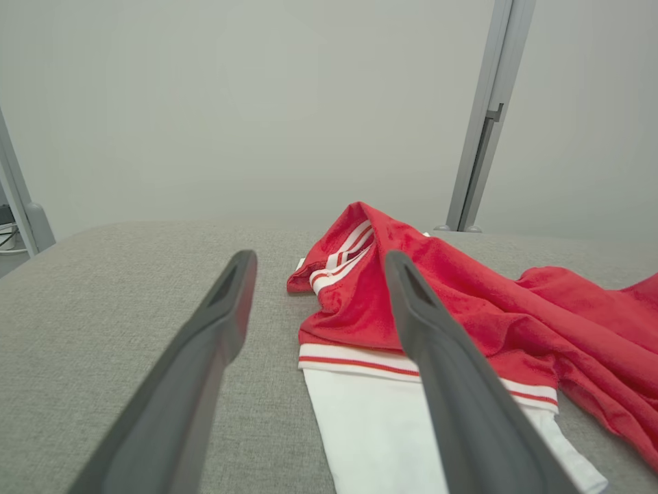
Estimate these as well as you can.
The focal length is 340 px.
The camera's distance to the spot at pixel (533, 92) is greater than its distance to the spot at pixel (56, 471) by 45 cm.
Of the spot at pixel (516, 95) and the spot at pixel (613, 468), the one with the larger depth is the spot at pixel (516, 95).
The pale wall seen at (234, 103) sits 67 cm from the camera.
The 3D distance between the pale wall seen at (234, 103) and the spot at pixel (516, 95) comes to 56 cm.
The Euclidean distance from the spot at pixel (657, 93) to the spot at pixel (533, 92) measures 24 cm.
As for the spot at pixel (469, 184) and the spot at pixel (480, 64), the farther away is the spot at pixel (469, 184).
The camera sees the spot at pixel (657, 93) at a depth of 61 cm.
